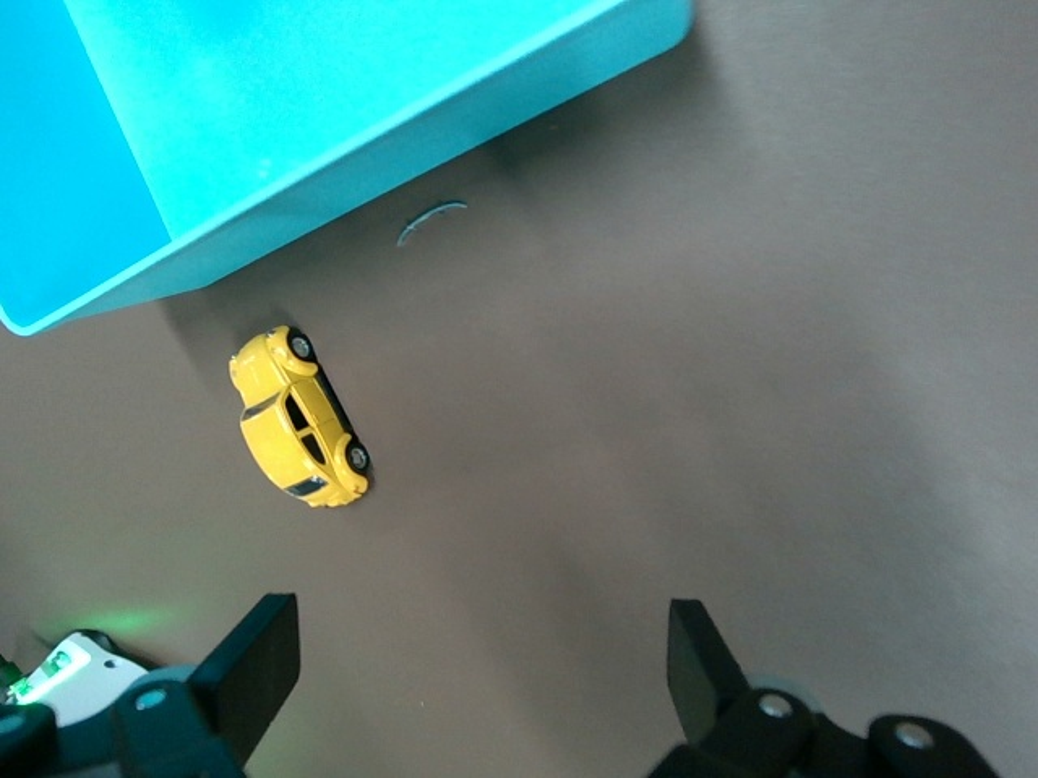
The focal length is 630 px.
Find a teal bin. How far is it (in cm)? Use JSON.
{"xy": [182, 136], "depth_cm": 34.0}
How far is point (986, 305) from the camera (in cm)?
24.1
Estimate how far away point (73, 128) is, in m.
0.32
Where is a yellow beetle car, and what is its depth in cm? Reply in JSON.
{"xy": [297, 430], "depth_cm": 33.5}
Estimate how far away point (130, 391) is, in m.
0.41
